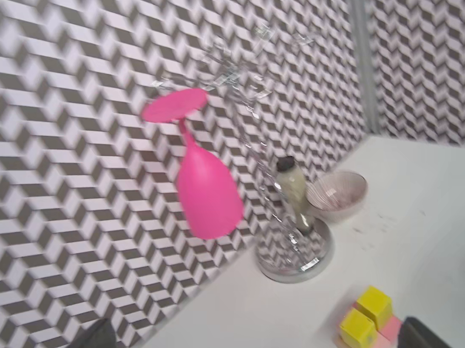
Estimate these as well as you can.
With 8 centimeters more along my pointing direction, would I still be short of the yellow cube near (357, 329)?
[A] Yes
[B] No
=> A
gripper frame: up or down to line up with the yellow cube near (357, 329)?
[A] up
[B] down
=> B
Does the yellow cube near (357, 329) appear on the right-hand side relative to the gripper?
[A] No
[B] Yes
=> B
